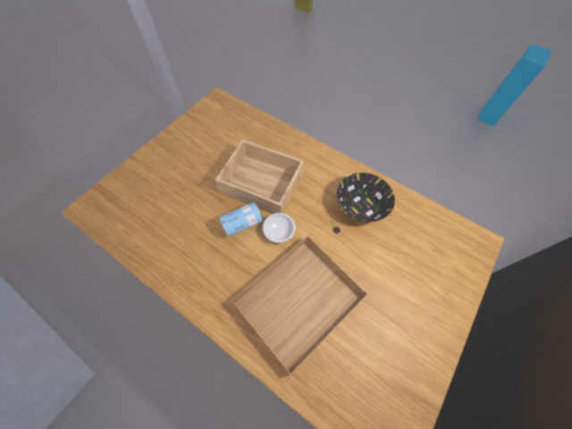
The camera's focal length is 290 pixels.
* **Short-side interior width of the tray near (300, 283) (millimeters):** 228
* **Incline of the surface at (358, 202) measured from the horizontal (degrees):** 0
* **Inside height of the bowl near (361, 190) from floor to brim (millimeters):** 63
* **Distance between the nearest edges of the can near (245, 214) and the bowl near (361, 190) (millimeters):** 234
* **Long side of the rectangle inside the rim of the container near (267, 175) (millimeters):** 209
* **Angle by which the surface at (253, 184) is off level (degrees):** 0
